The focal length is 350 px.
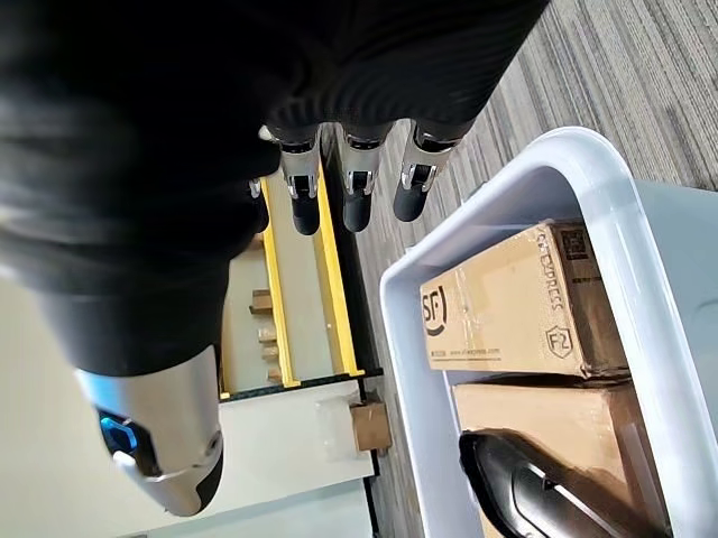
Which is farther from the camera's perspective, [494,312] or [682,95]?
[682,95]

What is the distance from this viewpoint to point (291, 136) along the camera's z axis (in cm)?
12.5

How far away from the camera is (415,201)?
16.8cm

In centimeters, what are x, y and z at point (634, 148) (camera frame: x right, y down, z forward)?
(45.0, -21.5, 54.7)

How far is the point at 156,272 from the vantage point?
0.176ft

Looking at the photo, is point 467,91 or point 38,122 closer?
point 38,122

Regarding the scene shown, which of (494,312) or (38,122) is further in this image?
(494,312)

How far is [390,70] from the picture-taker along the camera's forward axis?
0.227ft

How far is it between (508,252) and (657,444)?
0.178 m

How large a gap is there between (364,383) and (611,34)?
1718 mm

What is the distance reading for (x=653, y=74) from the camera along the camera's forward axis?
1.688 feet

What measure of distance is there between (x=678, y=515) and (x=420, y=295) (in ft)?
1.185

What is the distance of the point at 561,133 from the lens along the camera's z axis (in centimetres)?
20.5

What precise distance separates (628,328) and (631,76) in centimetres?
59.4

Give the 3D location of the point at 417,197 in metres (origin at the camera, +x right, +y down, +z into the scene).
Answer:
(0.035, -0.042, 0.166)

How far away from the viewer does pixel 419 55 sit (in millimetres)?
67

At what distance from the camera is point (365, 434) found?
1.698 metres

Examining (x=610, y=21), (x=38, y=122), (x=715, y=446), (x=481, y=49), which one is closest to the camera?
(x=38, y=122)

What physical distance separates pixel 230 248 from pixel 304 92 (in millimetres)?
32

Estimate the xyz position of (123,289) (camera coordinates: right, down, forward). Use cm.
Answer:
(-3.3, 0.0, 5.3)

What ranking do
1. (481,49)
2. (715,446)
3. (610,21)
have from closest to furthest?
(481,49), (715,446), (610,21)

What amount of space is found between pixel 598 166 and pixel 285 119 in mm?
180

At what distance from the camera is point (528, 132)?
2.375 feet
